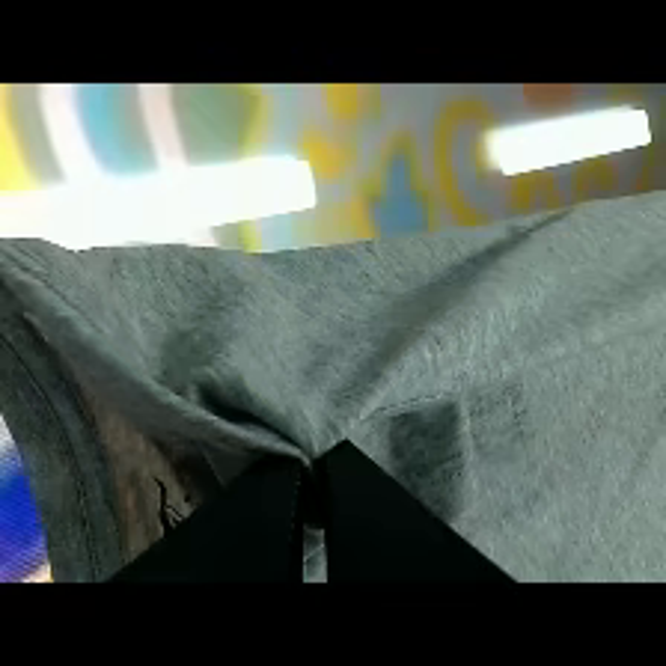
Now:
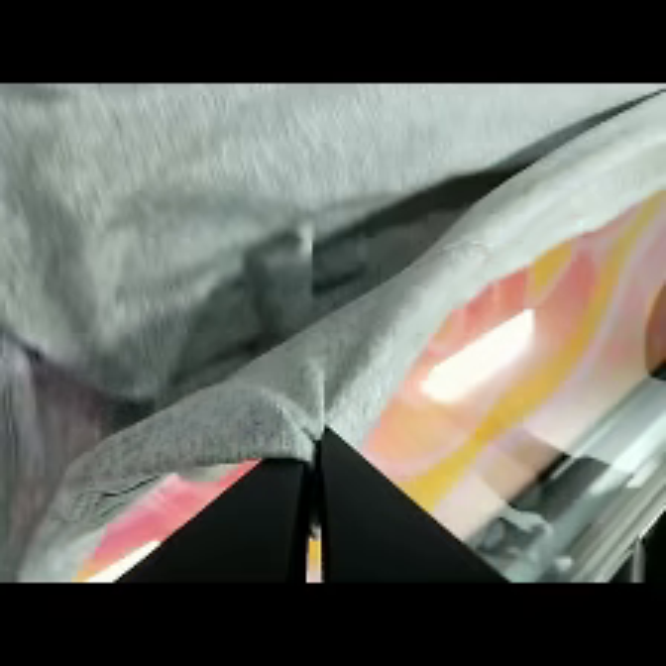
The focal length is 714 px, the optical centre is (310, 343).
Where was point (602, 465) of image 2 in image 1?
out of view
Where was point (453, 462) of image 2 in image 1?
out of view
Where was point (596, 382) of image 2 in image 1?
out of view
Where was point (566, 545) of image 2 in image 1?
out of view
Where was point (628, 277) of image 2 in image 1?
out of view
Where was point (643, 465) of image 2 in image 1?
out of view
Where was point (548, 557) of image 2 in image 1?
out of view
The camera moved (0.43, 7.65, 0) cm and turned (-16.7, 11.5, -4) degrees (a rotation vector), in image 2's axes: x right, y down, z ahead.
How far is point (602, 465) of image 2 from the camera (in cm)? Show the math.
In image 1: out of view, so can't triangulate
Depth: about 65.6 cm
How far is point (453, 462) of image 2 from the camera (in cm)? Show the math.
In image 1: out of view, so can't triangulate
Depth: about 50.3 cm
